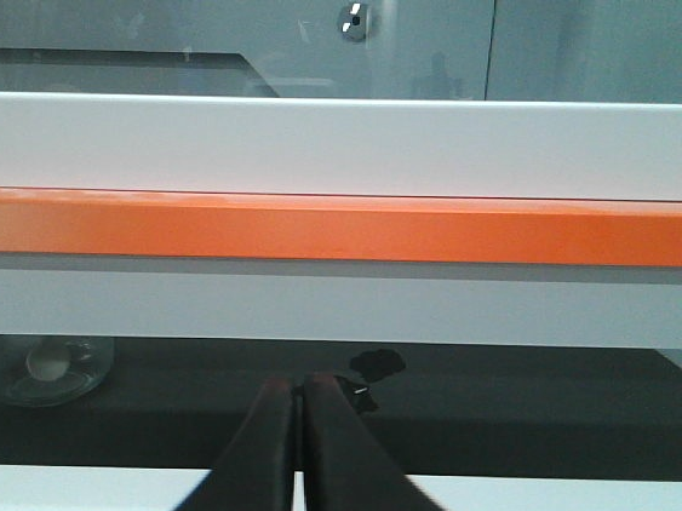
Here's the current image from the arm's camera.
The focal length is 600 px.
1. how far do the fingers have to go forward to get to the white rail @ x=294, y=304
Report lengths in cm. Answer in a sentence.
For the fingertips to be even with the white rail @ x=294, y=304, the arm must advance 11.8 cm.
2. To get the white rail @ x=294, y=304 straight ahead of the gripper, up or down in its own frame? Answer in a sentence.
For pointing at the white rail @ x=294, y=304, the required vertical shift in the tool frame is down.
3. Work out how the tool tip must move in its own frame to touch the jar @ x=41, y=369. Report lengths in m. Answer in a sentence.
In the end effector's own frame, reaching the jar @ x=41, y=369 takes a move of 0.164 m to the left, 0.134 m down and 0.249 m forward.
